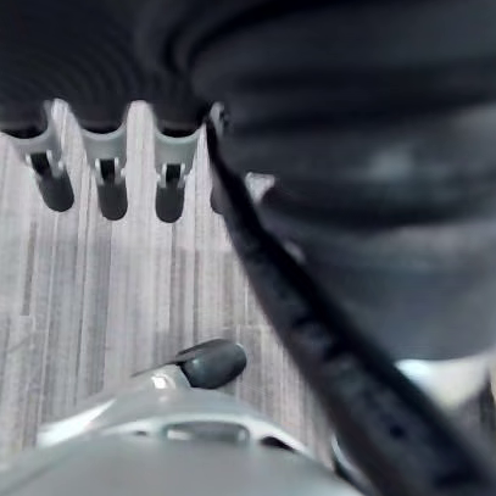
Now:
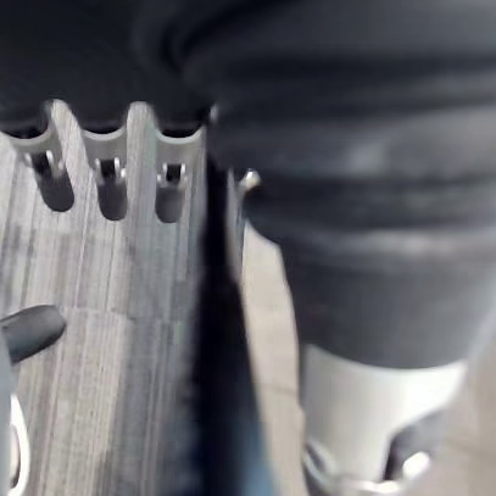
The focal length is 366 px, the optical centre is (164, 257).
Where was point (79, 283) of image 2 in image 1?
[246, 301]
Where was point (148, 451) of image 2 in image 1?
hidden
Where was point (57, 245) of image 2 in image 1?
[220, 265]
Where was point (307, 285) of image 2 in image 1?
on the gripper
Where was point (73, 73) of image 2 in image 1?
on the gripper
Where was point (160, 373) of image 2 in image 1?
hidden
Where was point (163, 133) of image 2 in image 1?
on the gripper
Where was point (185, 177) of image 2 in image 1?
on the gripper
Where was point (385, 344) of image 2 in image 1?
on the gripper
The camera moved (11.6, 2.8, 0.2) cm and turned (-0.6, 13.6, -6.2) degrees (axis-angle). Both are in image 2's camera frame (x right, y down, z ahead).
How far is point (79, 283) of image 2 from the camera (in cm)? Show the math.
Same point in image 1: (246, 301)
Lens distortion: small
Without the rotation = (246, 301) rotated by (0.6, -13.6, 6.2) degrees = (153, 300)
Disparity in x = 153 - 79 = 74 px
Pixels from centre = 153 - 164 = -11 px
Depth = (focal length * move right - pixels from centre * move ahead) / disparity = (366 * 11.6 - (-11) * 0.2) / 74 = (4245.6 - (-2.2)) / 74 = 4247.8 / 74 = 57.4 cm
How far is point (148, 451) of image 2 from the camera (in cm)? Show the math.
Same point in image 1: hidden, so can't triangulate
Depth ≈ 56.2 cm
